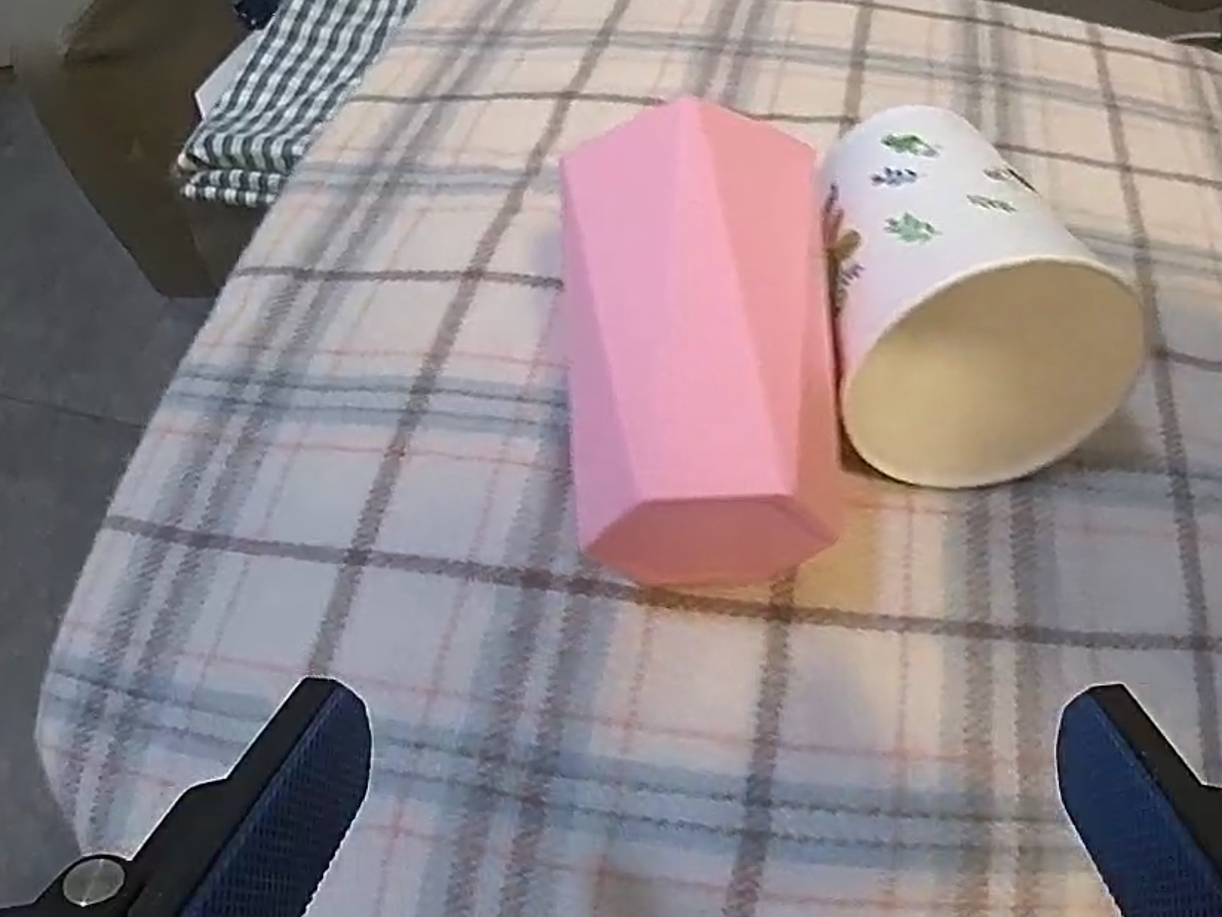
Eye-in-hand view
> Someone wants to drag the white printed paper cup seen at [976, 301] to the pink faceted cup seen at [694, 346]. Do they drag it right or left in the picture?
Left.
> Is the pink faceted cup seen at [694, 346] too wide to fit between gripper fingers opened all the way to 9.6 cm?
Nope.
